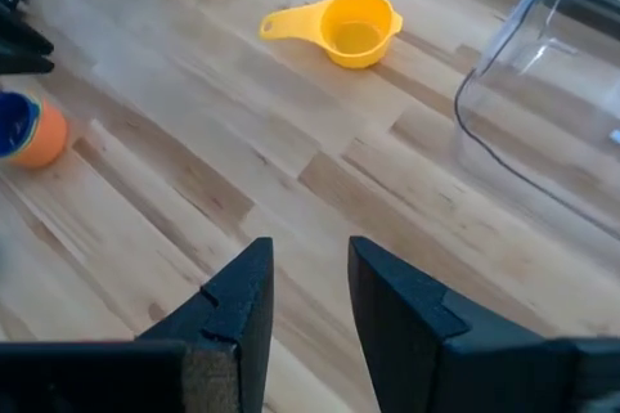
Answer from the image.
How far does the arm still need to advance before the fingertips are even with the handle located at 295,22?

About 34.9 cm

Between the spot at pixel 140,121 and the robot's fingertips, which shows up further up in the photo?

The spot at pixel 140,121

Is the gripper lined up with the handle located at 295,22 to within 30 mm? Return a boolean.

False

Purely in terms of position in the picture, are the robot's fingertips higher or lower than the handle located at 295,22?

Lower

